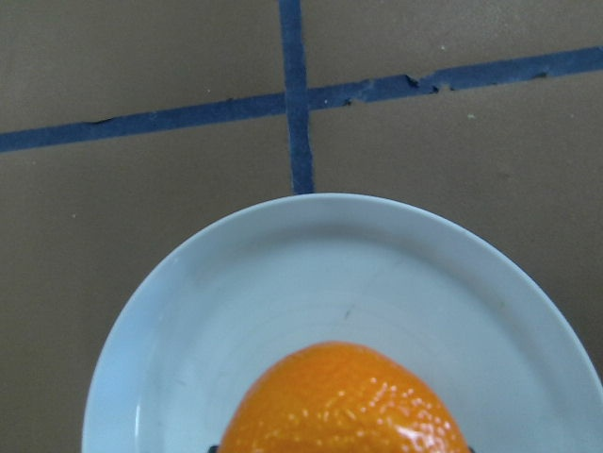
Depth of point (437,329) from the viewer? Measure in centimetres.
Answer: Looks like 16.4 centimetres.
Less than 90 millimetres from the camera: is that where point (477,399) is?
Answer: no
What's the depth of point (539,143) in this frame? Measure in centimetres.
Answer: Roughly 16.9 centimetres from the viewpoint.
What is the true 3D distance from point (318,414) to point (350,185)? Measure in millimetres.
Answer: About 94 millimetres apart.
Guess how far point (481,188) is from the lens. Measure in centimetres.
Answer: Roughly 17.1 centimetres from the viewpoint.
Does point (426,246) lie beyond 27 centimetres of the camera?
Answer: no
